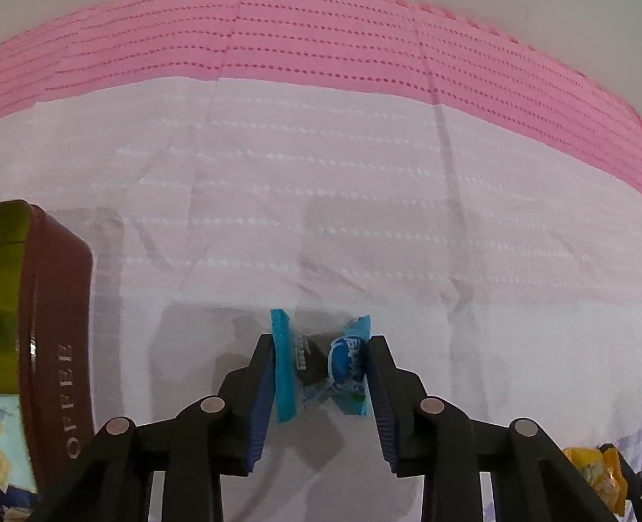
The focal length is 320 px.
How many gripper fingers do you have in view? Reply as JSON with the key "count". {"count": 2}
How distant is the brown toffee tin near column 59, row 324 from the spot at column 208, row 420, in cm? Leave out the unit. 7.9
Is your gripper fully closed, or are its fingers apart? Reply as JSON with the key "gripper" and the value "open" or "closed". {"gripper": "open"}
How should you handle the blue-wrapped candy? Grip it gently to avoid crushing it.
